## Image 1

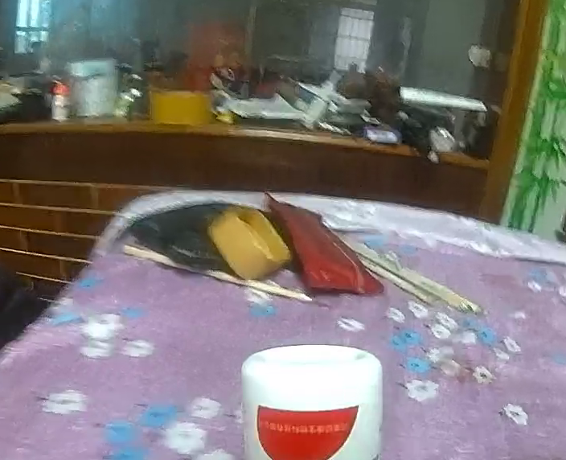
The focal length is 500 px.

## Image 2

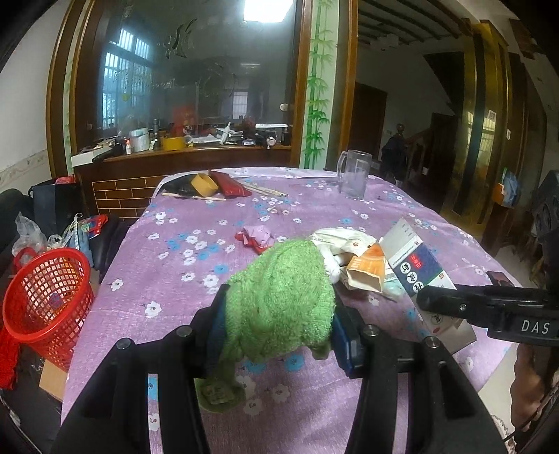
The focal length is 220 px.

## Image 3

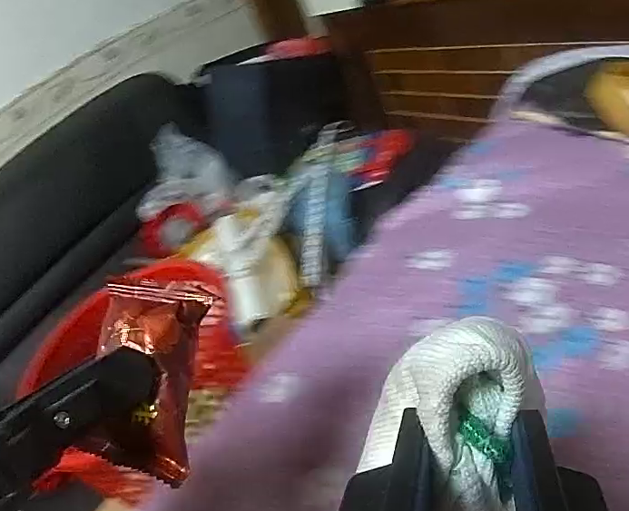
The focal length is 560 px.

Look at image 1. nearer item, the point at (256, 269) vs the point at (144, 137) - The point at (256, 269)
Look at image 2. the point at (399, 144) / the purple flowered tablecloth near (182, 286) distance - 3308 mm
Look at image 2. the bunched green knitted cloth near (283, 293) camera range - 93 mm
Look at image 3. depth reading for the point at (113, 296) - 219 mm
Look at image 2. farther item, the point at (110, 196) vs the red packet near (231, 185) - The point at (110, 196)
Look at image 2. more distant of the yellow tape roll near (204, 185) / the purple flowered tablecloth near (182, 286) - The yellow tape roll
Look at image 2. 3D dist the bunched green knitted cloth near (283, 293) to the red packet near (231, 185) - 545 mm
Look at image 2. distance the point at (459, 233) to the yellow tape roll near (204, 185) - 778 mm
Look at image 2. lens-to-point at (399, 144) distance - 2592 mm
